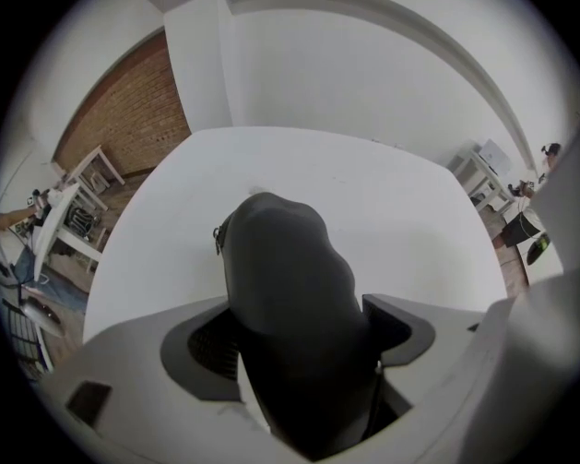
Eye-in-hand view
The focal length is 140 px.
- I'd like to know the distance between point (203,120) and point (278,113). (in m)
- Approx. 0.549 m
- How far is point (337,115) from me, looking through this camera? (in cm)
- Approx. 82.7 cm
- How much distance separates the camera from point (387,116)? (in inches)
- Approx. 29.2 in
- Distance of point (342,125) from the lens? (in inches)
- Approx. 35.1 in
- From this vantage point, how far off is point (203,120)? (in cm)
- Approx. 74.1 cm
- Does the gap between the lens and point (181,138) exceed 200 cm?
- No
